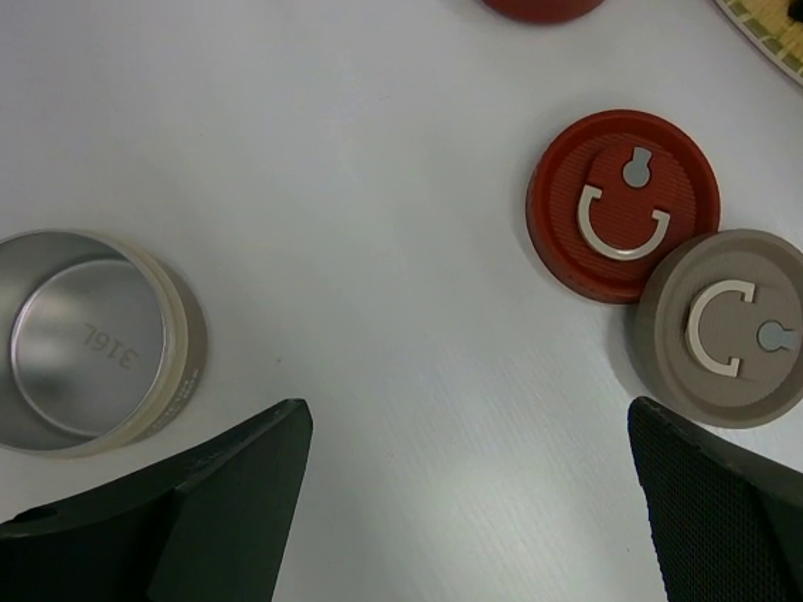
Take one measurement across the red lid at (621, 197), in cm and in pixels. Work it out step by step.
Actual size ≈ 11.6 cm
Edge pixels: (546, 263), (689, 138)
Apparent size = √((689 − 546)² + (263 − 138)²) = 190 px
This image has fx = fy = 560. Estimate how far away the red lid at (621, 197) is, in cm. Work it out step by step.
Depth = focal length × actual size / apparent size = 560 × 11.6 / 190 = 34.2 cm
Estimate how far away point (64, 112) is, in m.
0.33
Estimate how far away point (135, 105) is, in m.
0.33
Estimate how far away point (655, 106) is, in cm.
35.2
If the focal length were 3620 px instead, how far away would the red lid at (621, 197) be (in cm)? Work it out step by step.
Depth = focal length × actual size / apparent size = 3620 × 11.6 / 190 = 221.0 cm
